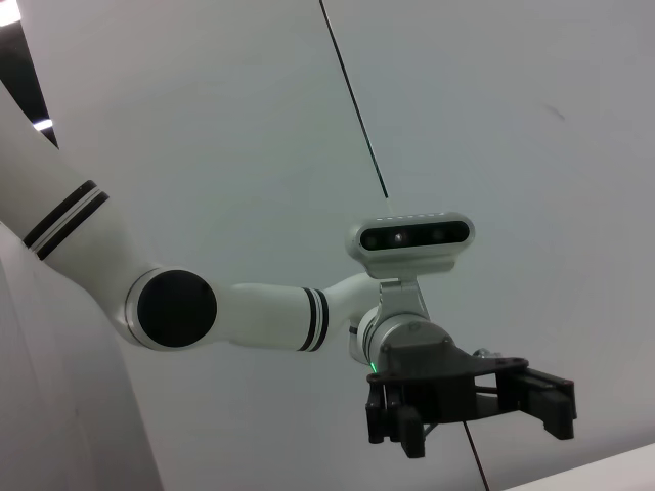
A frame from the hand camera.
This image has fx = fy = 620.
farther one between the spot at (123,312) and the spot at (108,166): spot at (108,166)
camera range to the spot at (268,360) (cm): 78.1
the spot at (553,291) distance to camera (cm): 76.7
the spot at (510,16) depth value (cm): 79.0
